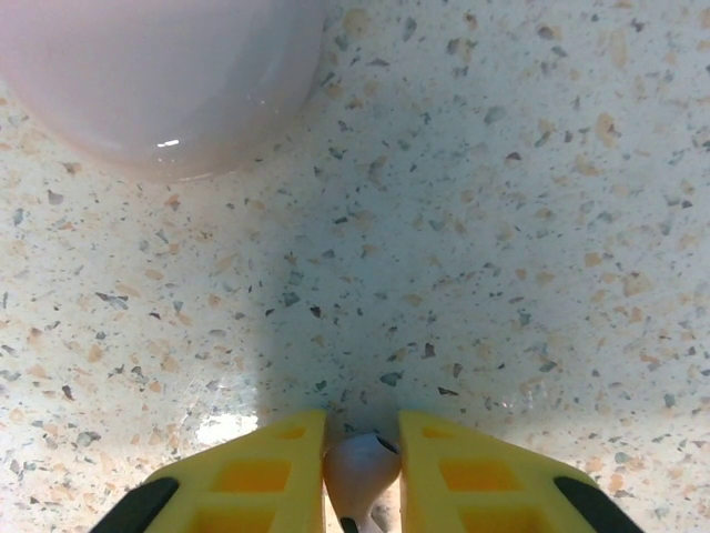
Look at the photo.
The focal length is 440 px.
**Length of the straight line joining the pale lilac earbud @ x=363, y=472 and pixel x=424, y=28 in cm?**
8.1

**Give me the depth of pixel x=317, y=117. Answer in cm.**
7.8

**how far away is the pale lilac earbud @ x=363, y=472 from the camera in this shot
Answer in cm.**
8.4

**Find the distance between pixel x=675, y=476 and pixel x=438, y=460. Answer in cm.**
6.2

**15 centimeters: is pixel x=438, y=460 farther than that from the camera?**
No

